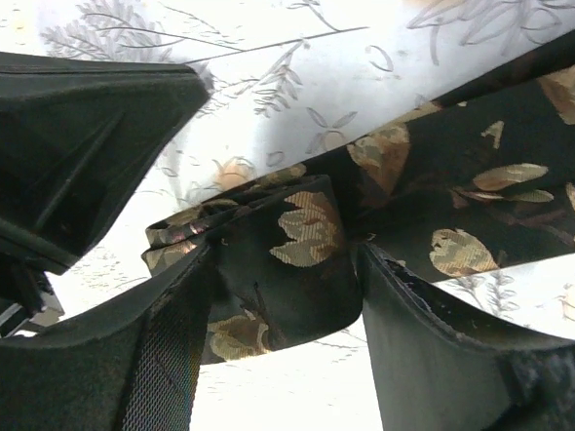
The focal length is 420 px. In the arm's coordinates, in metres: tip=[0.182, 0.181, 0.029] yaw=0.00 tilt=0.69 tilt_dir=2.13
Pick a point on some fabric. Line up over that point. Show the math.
Fabric: pixel (548, 177)
Where the gripper would land: (287, 253)
Offset right in the image: about 0.078 m
Offset up in the image: about 0.031 m
Image right, in the arm's axes = (cos(yaw), sin(yaw)) = (cos(0.00), sin(0.00)) = (1.000, 0.000)
Image up, in the arm's axes = (-sin(yaw), cos(yaw)) = (0.000, 1.000)
Move = offset right * image right + offset up * image up = 0.078 * (1.000, 0.000) + 0.031 * (0.000, 1.000) = (0.078, 0.031) m
Goal = tip + move = (0.182, 0.181) + (0.078, 0.031) = (0.260, 0.212) m
Distance to move = sqrt(0.078^2 + 0.031^2) = 0.084 m
Lined up before the move (within 0.02 m)? 0.084 >= 0.02, so no
